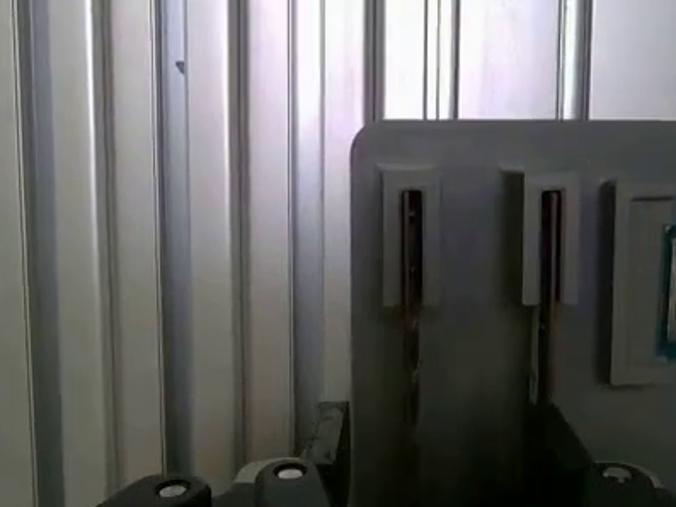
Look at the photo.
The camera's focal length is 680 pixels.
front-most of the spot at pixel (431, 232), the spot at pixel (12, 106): spot at pixel (431, 232)
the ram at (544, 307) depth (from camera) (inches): 7.2
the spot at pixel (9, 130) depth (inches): 8.0
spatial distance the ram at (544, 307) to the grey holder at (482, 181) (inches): 1.5
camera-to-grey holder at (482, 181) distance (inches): 7.4
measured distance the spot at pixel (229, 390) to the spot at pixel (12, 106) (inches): 4.2
